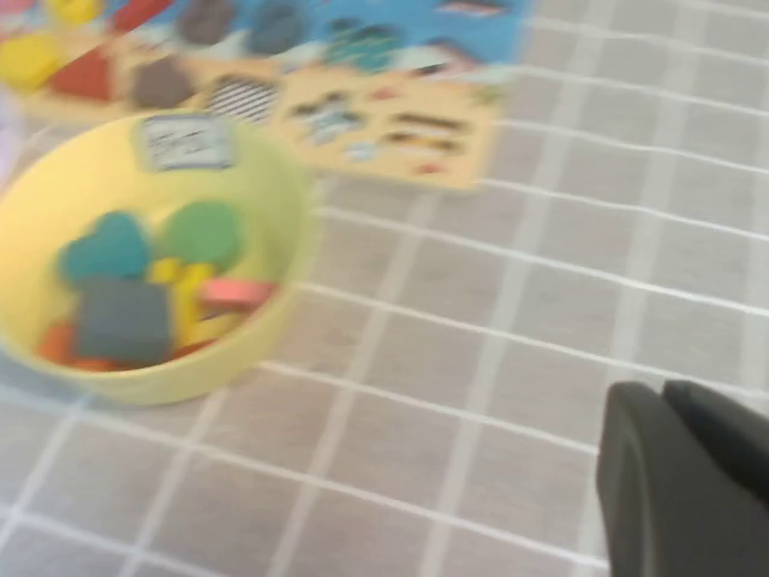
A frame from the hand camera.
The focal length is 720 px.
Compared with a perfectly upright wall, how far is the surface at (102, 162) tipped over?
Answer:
16°.
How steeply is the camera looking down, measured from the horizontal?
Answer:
56°.
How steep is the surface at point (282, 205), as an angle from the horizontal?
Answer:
71°.
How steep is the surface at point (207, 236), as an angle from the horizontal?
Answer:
0°.
